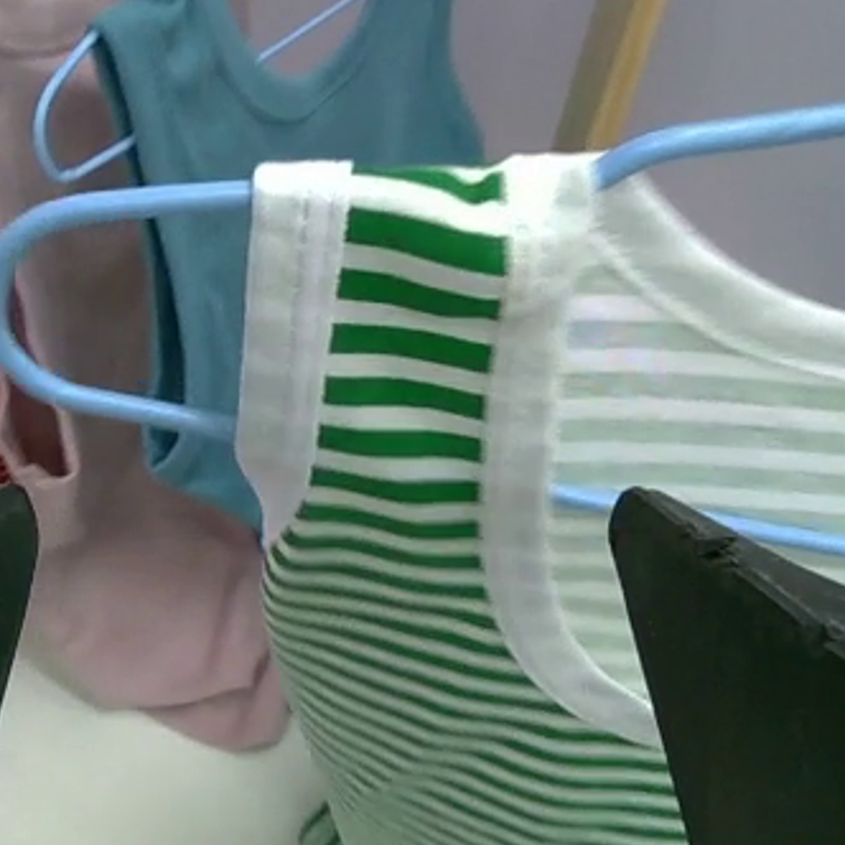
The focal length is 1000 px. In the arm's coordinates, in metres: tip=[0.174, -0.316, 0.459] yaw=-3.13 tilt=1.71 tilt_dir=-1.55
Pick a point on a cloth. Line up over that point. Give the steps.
Cloth: at (207, 115)
Going straight down, the gripper lands: below the image
Gap right in the image ≈ -0.045 m
Gap up in the image ≈ 0.273 m
Image right, in the arm's axes = (cos(yaw), sin(yaw)) = (cos(-3.13), sin(-3.13)) = (-1.000, -0.012)
Image up, in the arm's axes = (-sin(yaw), cos(yaw)) = (0.012, -1.000)
Move = gap right × image right + gap up × image up = -0.045 × (-1.000, -0.012) + 0.273 × (0.012, -1.000) = (0.048, -0.272) m
Goal = tip + move = (0.174, -0.316) + (0.048, -0.272) = (0.222, -0.588) m
Distance to move = √(0.048² + (-0.272)²) = 0.276 m
Lined up before moving (within 0.02 m)? 0.276 ≥ 0.02, so no
